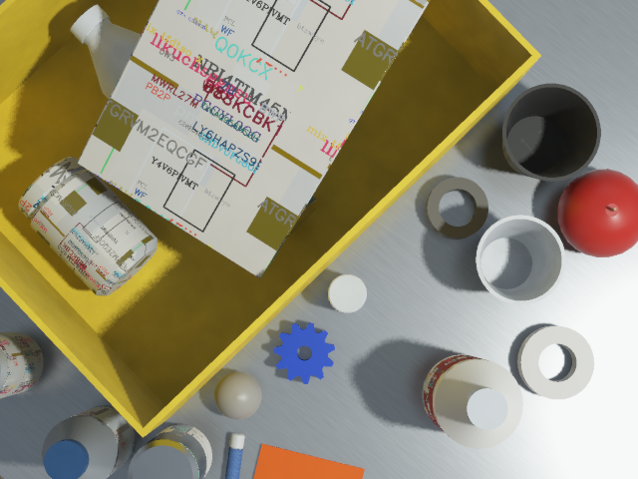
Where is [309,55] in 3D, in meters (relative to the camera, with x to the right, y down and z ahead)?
(-0.007, -0.130, 0.897)

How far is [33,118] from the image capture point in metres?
1.089

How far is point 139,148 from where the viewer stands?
951 millimetres

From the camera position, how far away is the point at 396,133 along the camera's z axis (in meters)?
1.090

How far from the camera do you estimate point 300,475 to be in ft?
3.520

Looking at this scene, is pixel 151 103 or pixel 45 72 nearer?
pixel 151 103

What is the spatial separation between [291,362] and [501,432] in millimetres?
197

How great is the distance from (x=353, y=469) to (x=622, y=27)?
446 millimetres

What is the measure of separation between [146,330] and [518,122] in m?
0.366

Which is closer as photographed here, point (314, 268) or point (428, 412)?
point (314, 268)

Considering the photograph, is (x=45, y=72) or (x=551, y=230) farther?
(x=45, y=72)

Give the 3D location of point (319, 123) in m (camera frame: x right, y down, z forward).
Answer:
(0.000, -0.084, 0.912)

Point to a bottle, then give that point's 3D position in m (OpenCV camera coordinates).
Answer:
[89,445], at (-0.169, 0.151, 0.930)

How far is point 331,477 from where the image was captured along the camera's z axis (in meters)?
1.073

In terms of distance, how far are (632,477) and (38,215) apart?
0.543 m

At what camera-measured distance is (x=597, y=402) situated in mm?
1080

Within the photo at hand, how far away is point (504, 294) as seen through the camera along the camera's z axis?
40.66 inches

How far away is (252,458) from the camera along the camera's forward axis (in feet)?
3.531
